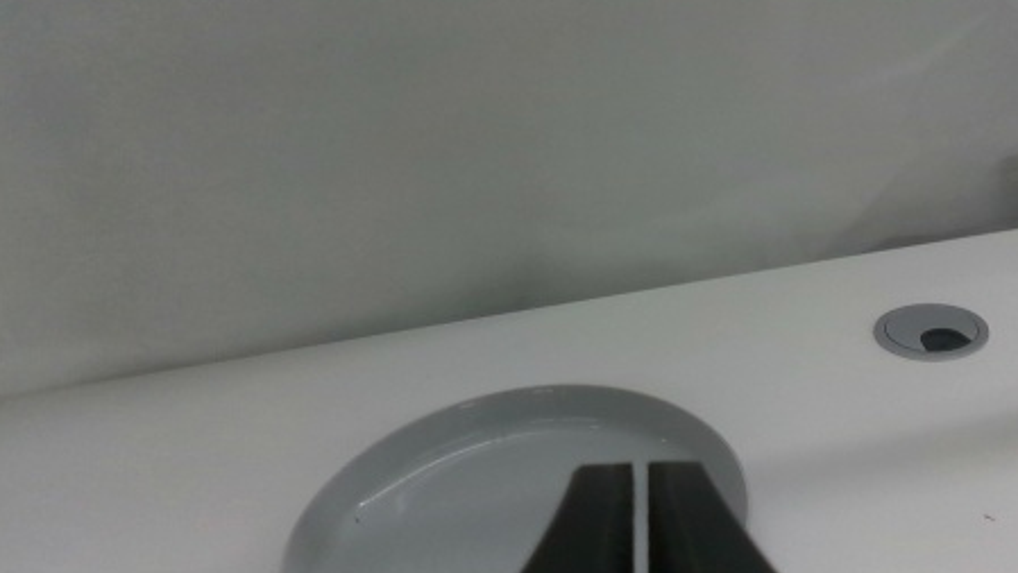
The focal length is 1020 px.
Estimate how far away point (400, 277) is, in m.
0.616
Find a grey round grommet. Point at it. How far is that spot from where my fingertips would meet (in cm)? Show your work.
Where the fingertips would meet: pixel (655, 546), depth ≈ 11.9 cm
Grey round grommet: pixel (921, 331), depth ≈ 53.8 cm
Ahead = object depth - fingertip depth = 53.8 - 11.9 = 41.9 cm
Right of the fingertips ≈ 16.5 cm
Down from the fingertips ≈ 0.0 cm
Straight-line distance = sqrt(ahead^2 + right^2 + down^2) = sqrt(41.9^2 + 16.5^2 + 0.0^2) = 45.0 cm
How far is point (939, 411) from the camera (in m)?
0.472
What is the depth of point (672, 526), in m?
0.098
